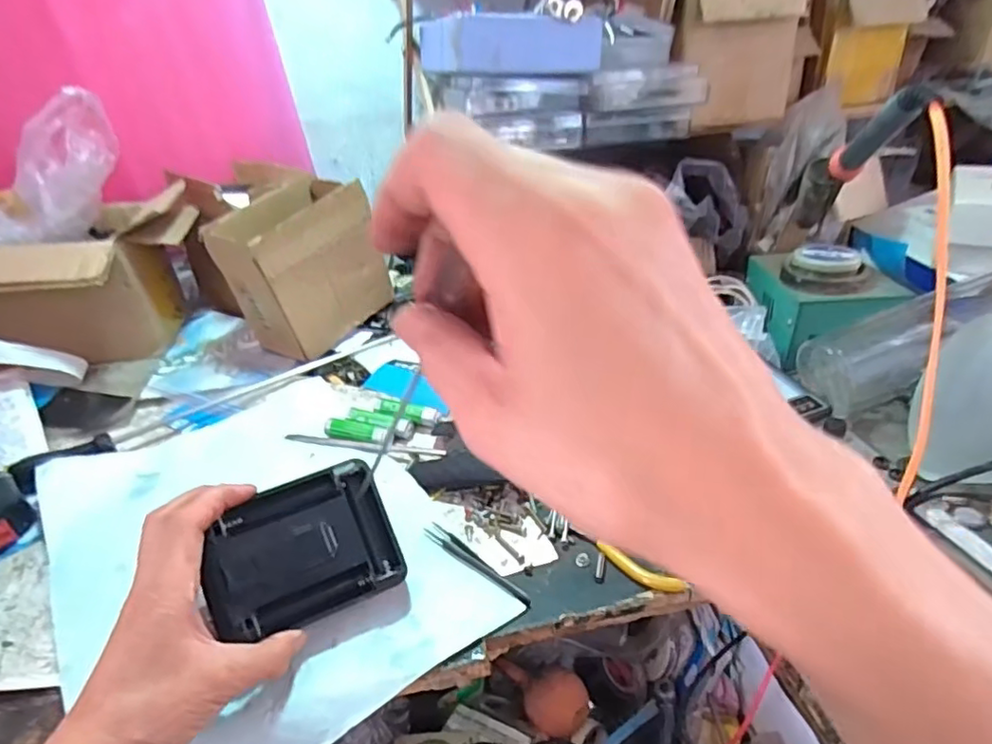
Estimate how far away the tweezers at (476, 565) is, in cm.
42.8
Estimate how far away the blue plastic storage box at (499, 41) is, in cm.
53.9
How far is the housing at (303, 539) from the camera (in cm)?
38.0
